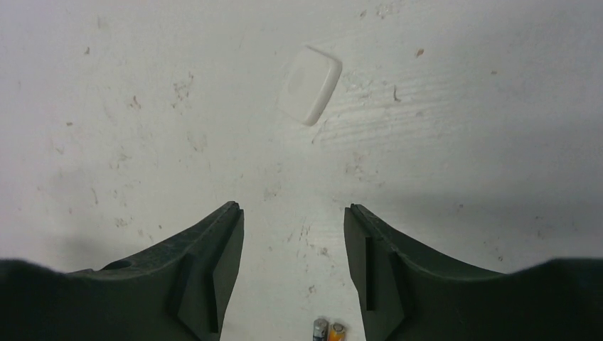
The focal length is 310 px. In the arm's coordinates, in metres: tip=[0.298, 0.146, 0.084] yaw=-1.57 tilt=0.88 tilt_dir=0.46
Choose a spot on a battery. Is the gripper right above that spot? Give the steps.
Battery: at (321, 323)
Spot straight below the gripper: (347, 184)
Offset right in the picture ~ -0.018 m
Offset up in the picture ~ -0.110 m
Picture right, in the arm's axes = (cos(yaw), sin(yaw)) = (cos(-1.57), sin(-1.57)) = (0.001, -1.000)
Picture up, in the arm's axes = (-sin(yaw), cos(yaw)) = (1.000, 0.001)
Move = offset right * picture right + offset up * picture up = -0.018 * (0.001, -1.000) + (-0.110) * (1.000, 0.001) = (-0.110, 0.018) m
New position = tip + move = (0.298, 0.146) + (-0.110, 0.018) = (0.188, 0.164) m
Length of the move = sqrt((-0.110)**2 + 0.018**2) = 0.111 m
Lined up (within 0.02 m)? 0.111 >= 0.02, so no
